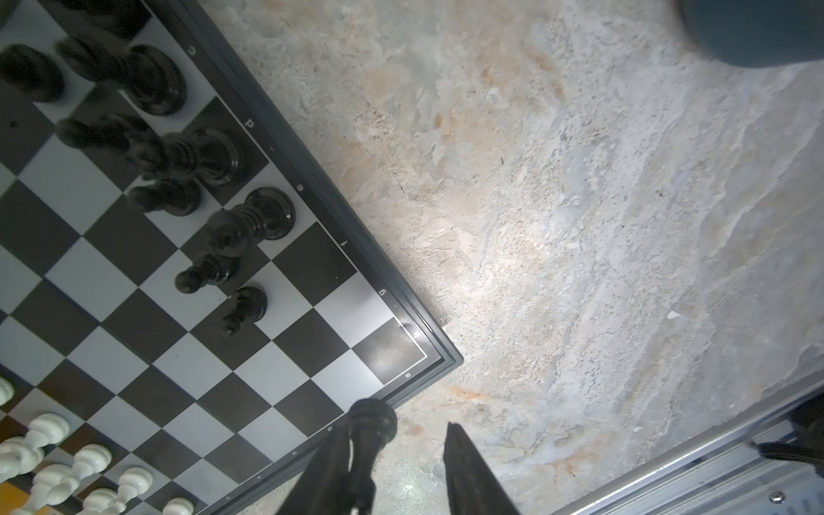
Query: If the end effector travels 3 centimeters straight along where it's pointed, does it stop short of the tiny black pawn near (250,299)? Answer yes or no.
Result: Yes.
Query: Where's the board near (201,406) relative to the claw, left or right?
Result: Left.
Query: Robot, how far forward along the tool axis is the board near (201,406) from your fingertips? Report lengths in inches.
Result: 1.9 inches.
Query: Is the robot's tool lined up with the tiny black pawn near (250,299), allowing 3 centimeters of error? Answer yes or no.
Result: No.
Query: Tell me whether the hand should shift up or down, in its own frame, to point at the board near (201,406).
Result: Down.
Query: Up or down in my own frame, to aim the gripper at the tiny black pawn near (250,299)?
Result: Up.
